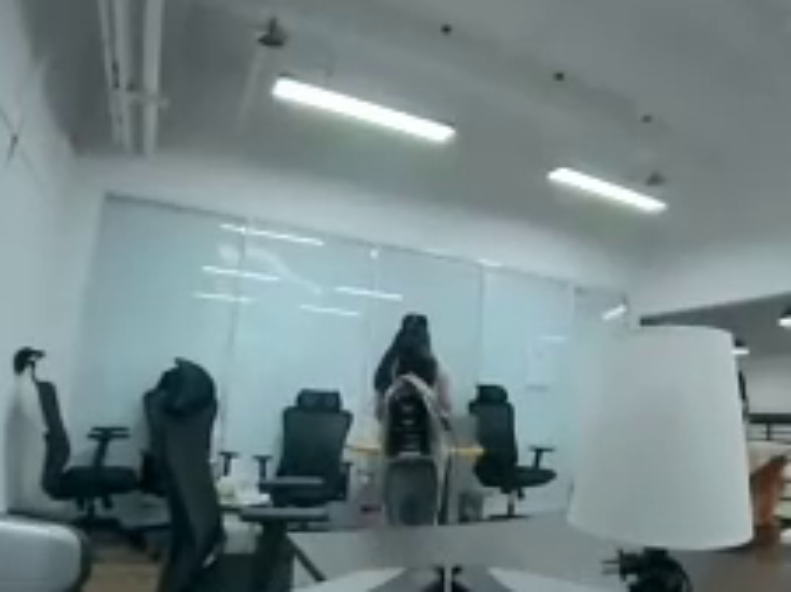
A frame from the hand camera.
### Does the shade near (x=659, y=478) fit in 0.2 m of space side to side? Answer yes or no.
Yes.

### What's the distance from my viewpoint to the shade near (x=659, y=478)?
It's 14.8 in away.

